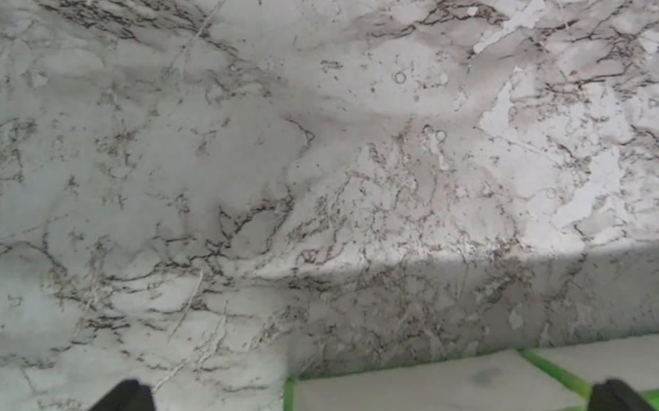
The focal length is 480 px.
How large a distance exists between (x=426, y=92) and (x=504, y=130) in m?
0.040

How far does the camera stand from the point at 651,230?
21.9 cm

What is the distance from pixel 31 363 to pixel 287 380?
3.69 inches

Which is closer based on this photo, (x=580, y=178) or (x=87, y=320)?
(x=87, y=320)

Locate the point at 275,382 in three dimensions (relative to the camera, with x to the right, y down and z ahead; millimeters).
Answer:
(-20, 63, 202)

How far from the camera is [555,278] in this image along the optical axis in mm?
214

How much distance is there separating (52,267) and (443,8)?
188 mm

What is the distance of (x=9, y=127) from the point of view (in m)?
0.189

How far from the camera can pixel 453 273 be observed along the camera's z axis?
0.685 ft

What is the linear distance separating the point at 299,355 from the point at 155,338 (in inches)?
2.18

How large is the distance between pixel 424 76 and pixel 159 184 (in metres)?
0.119

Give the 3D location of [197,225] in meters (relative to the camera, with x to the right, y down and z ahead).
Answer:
(-0.051, 0.006, 0.197)

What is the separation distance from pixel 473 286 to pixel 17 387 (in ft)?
0.582

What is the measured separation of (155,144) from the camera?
195mm

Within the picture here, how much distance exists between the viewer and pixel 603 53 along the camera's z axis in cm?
21.5

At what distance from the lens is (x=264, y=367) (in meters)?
0.201

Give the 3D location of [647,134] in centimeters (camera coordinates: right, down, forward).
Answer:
(15.3, -3.2, 21.8)

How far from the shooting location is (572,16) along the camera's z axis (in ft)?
0.700

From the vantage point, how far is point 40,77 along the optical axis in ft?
0.623
